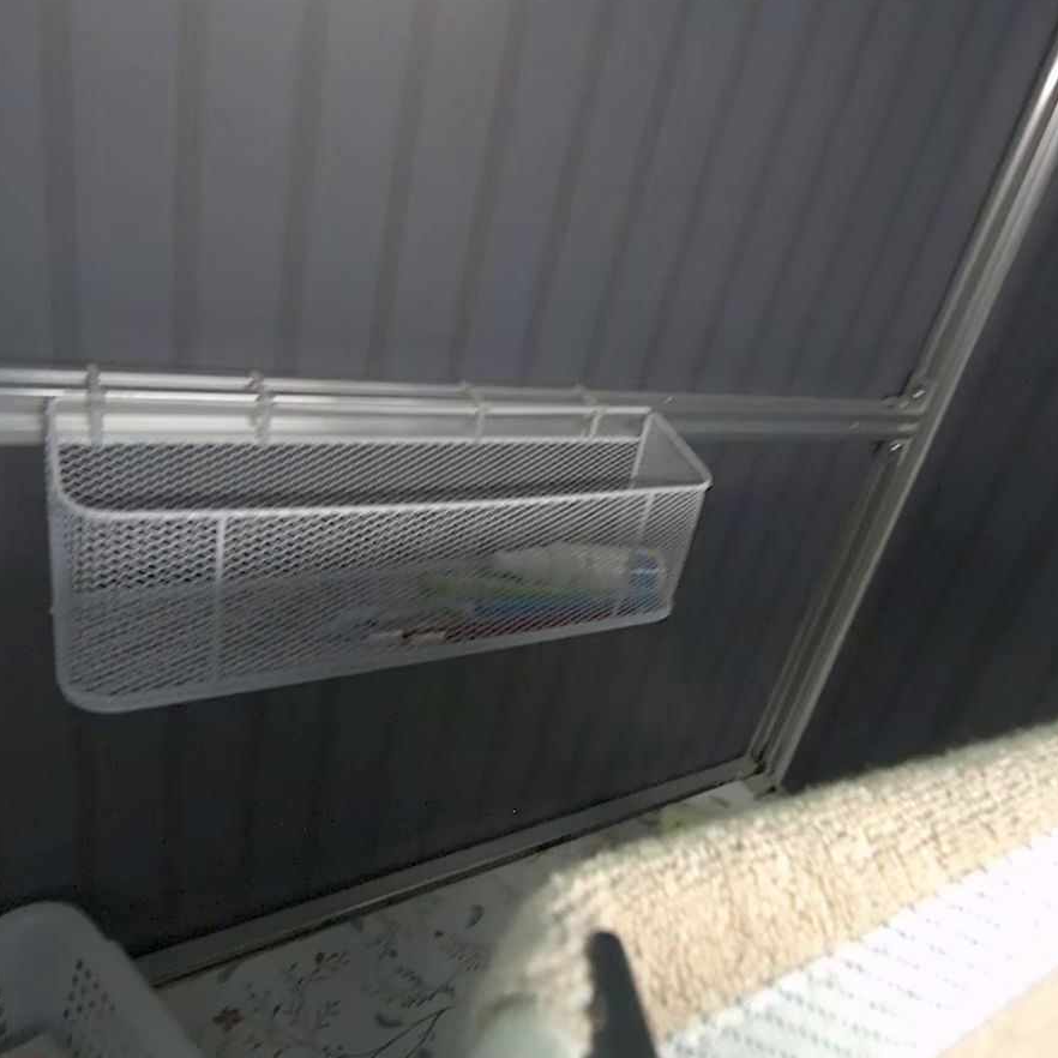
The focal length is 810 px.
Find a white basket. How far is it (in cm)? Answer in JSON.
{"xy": [254, 563], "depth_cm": 40.7}
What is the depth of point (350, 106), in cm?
44.2
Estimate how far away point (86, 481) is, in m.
0.436
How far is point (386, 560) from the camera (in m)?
0.472
